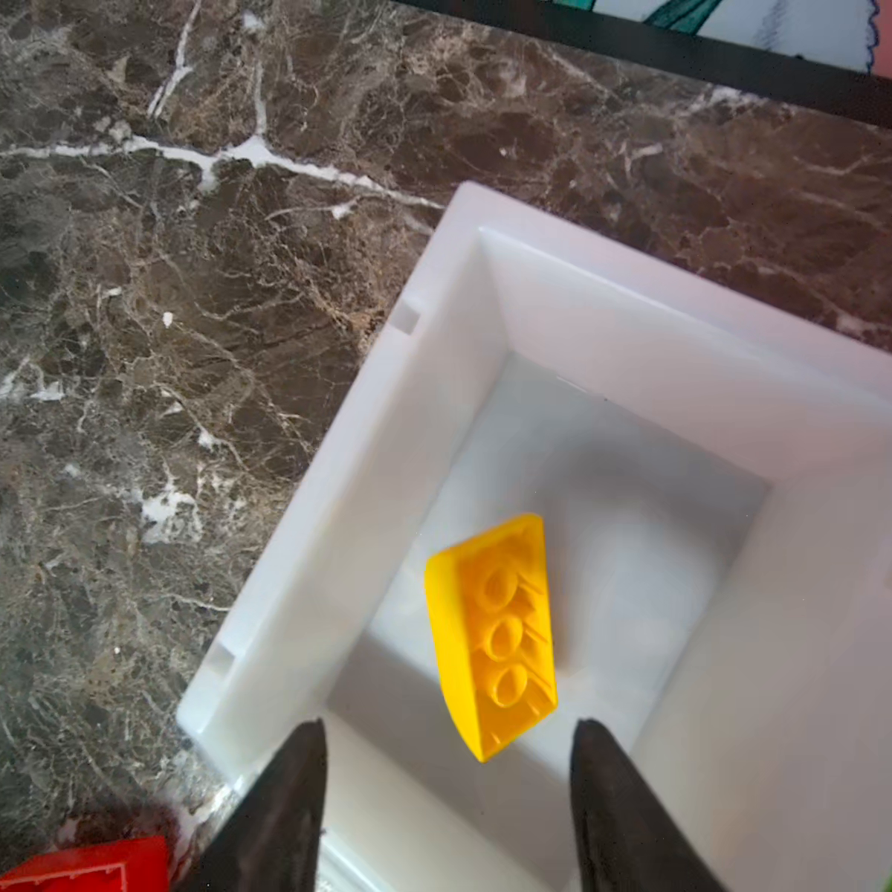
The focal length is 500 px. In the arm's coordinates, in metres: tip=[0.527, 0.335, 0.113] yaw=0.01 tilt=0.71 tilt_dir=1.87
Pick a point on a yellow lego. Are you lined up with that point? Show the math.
Yellow lego: pixel (496, 632)
Spot straight below the gripper: (485, 691)
Offset right in the picture ≈ 0.004 m
Offset up in the picture ≈ 0.015 m
Picture right, in the arm's axes = (cos(yaw), sin(yaw)) = (cos(0.01), sin(0.01)) = (1.000, 0.010)
Picture up, in the arm's axes = (-sin(yaw), cos(yaw)) = (-0.010, 1.000)
Move = offset right * picture right + offset up * picture up = 0.004 * (1.000, 0.010) + 0.015 * (-0.010, 1.000) = (0.004, 0.015) m
New position = tip + move = (0.527, 0.335) + (0.004, 0.015) = (0.531, 0.350) m
Length of the move = sqrt(0.004^2 + 0.015^2) = 0.016 m
Lined up (within 0.02 m)? 0.016 < 0.02, so yes
